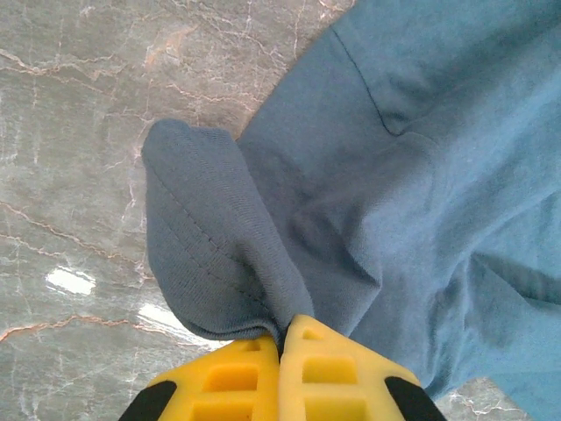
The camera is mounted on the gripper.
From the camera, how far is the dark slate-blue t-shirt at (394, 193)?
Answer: 16.1cm
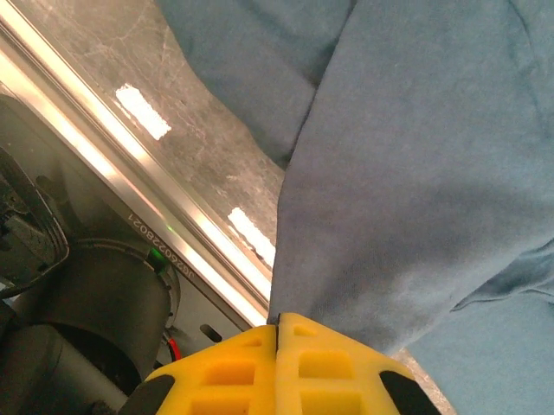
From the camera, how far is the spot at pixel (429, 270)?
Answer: 16.8cm
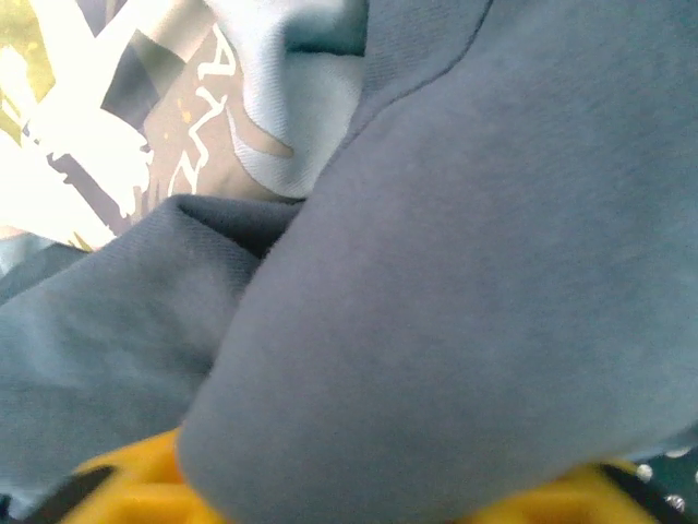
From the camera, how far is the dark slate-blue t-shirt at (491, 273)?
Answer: 5.2cm
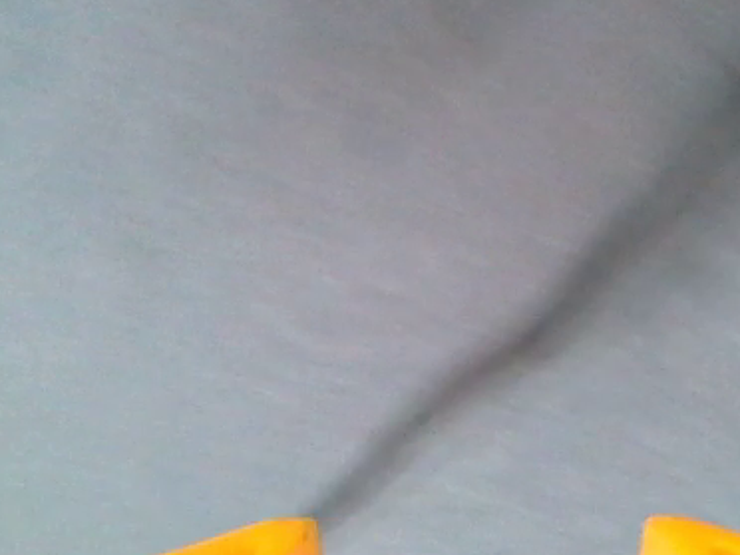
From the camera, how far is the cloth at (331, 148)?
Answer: 15.7cm
